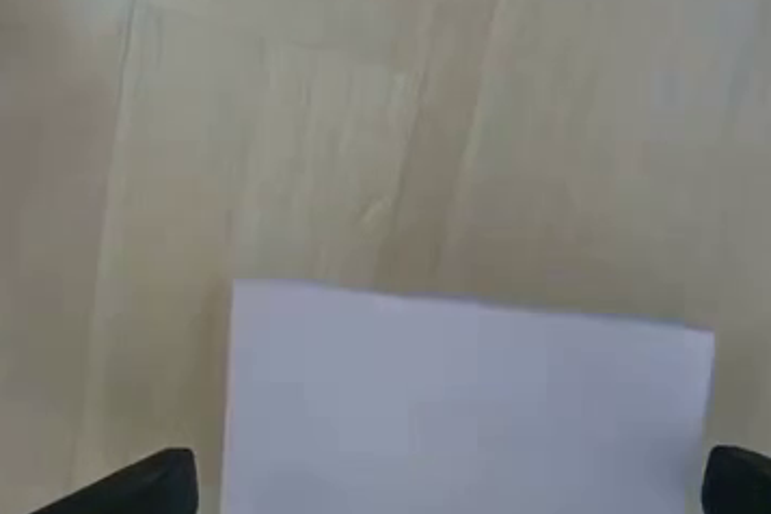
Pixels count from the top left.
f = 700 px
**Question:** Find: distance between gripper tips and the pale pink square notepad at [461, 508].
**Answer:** 4 mm

